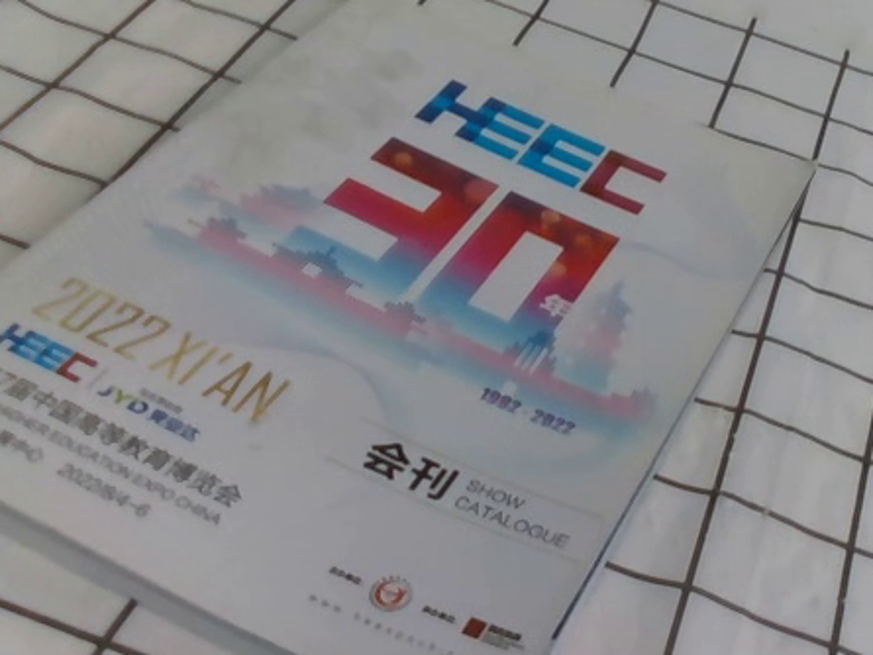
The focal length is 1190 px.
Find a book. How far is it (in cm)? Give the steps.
Location: (338, 389)
Edges: (103, 193), (651, 474)
Span in the image = √((651 - 103)² + (474 - 193)²) = 616 px
Actual span ≈ 21.6 cm
Distance from the camera = focal length · actual span / span in the image = 1190 · 21.6 / 616 = 41.7 cm
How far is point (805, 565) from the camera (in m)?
0.383
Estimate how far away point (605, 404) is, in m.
0.403
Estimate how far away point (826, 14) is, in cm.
59.3
